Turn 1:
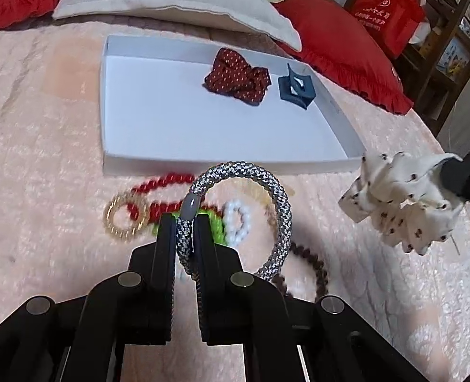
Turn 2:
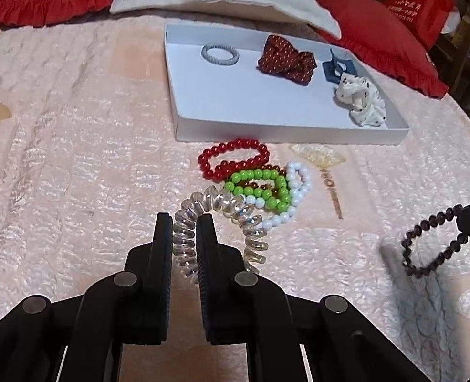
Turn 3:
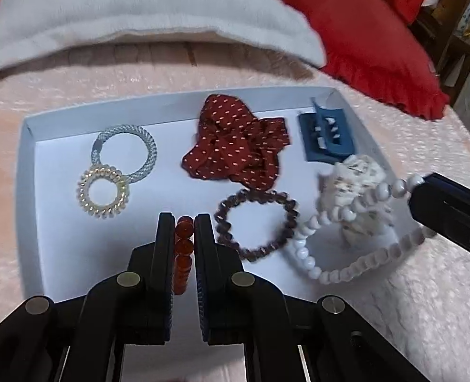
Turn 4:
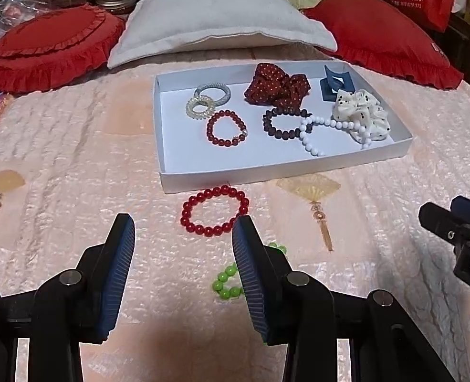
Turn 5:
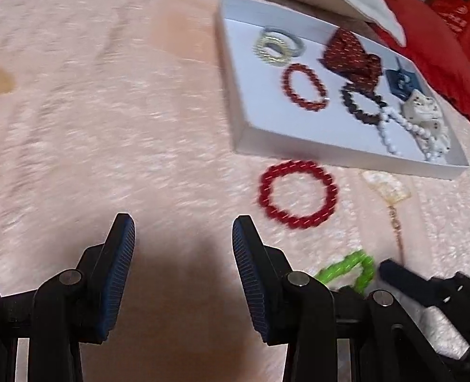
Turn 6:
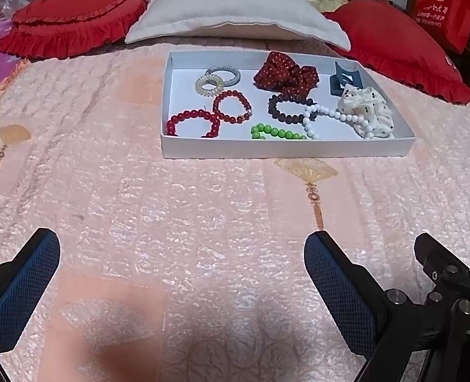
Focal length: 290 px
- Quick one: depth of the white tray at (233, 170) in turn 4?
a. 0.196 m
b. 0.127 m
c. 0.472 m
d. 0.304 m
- d
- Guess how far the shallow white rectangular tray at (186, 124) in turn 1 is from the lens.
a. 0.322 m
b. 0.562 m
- a
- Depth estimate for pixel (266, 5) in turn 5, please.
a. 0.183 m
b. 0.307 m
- b
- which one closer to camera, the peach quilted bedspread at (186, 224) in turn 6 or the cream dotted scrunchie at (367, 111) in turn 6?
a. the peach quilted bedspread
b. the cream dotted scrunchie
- a
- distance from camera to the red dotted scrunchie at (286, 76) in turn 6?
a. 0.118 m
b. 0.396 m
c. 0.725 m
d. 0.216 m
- b
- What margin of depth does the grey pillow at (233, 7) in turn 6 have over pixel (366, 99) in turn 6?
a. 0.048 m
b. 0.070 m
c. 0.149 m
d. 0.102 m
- b
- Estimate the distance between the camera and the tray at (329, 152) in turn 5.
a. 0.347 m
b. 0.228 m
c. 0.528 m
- b
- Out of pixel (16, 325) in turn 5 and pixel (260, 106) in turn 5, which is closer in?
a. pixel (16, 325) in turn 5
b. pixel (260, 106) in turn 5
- a
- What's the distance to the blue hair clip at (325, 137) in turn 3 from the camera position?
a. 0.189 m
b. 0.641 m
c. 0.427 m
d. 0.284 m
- d
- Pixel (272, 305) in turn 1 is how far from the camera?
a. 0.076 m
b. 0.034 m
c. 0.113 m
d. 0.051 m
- a
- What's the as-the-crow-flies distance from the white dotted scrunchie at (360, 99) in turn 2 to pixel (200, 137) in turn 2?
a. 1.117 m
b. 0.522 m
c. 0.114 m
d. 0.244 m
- d
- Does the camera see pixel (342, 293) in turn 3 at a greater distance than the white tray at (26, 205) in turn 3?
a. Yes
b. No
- a
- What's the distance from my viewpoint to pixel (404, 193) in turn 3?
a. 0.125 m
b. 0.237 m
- a
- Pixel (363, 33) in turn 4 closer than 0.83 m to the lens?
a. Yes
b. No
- a
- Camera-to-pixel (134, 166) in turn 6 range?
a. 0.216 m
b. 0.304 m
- b
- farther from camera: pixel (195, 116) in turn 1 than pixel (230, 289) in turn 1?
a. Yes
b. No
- a
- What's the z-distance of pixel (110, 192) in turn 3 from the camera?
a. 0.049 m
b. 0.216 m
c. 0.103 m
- b
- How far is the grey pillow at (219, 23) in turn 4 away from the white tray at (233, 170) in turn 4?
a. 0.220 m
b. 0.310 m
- b
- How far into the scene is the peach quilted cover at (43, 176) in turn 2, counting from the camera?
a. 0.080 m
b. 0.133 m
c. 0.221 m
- c
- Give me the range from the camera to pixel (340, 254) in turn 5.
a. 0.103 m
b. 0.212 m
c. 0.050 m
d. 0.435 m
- b
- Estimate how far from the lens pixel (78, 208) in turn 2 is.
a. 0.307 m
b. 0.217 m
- b
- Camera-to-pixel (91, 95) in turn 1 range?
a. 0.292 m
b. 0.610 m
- a
